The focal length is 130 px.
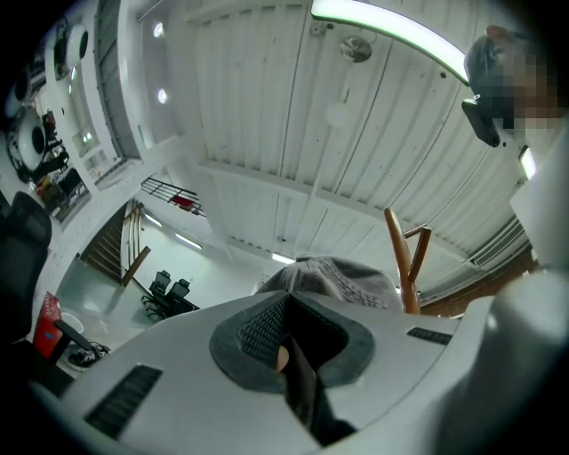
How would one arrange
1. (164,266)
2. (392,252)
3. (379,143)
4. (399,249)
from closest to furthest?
(399,249) → (379,143) → (392,252) → (164,266)

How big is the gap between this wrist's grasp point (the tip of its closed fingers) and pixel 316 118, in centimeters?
143.3

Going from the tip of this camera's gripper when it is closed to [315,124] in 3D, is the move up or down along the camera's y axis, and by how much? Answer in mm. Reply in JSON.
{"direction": "up", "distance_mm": 1019}

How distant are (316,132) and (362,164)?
0.58 metres

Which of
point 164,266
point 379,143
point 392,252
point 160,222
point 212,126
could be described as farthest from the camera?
point 160,222

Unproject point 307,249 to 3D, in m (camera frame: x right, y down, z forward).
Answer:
(0.419, 0.466, 2.617)

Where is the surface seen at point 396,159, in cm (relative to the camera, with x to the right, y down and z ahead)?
(110.3, -66.6, 104.3)

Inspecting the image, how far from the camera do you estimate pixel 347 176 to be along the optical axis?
137.1 centimetres

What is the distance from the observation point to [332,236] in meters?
2.15

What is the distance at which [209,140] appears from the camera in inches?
58.46

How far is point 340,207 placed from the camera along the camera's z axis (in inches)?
57.02

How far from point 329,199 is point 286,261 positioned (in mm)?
1303

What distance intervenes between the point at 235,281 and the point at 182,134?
11.970 feet

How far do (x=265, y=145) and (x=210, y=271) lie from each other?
3.84m

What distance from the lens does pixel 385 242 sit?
6.146 ft

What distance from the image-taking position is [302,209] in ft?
6.23

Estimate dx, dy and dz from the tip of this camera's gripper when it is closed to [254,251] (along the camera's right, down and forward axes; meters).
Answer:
(-0.772, 0.565, 3.089)

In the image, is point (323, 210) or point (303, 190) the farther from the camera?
point (323, 210)

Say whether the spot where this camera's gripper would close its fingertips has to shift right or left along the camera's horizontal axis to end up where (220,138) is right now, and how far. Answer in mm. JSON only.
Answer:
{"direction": "left", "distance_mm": 832}

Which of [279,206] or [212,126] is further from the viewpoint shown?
[279,206]

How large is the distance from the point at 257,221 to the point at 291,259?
3.053 ft

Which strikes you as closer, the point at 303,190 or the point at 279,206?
the point at 303,190

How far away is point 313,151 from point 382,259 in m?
2.31

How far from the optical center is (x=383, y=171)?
1.18 metres

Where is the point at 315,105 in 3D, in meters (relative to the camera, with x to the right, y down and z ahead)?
(0.259, -1.076, 0.945)

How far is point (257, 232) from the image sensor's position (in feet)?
8.94

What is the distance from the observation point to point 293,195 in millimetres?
1535
